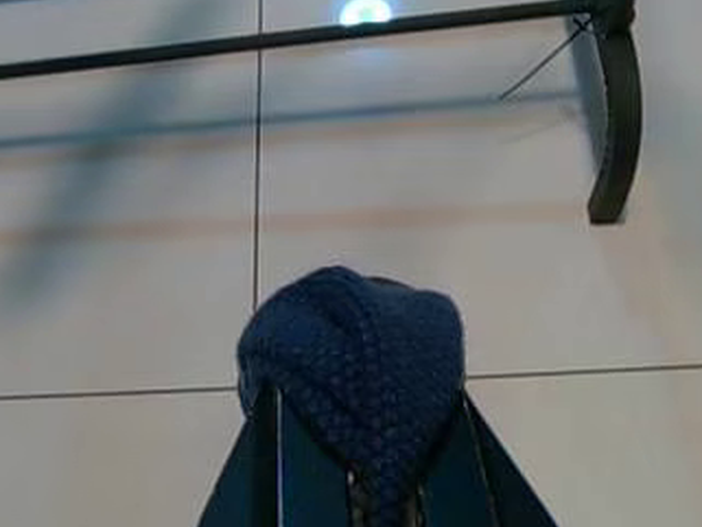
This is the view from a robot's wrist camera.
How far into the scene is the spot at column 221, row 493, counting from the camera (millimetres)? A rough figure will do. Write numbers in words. Eighty-three millimetres
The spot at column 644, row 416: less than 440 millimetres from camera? No
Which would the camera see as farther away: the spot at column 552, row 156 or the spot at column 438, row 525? The spot at column 552, row 156
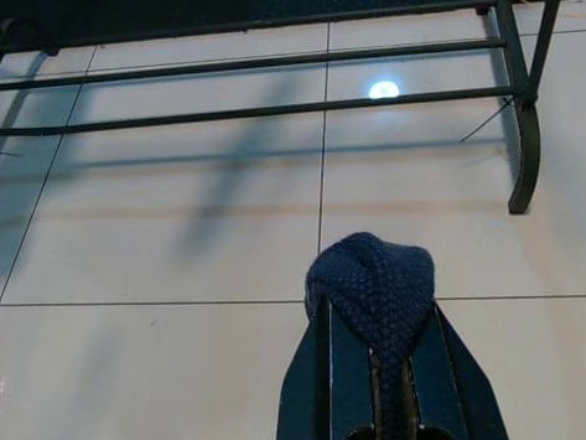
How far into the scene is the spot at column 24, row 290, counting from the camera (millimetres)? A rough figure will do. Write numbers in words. Nine hundred nineteen millimetres
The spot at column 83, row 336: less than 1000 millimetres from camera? Yes
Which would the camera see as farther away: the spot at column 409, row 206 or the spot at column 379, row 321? The spot at column 409, row 206
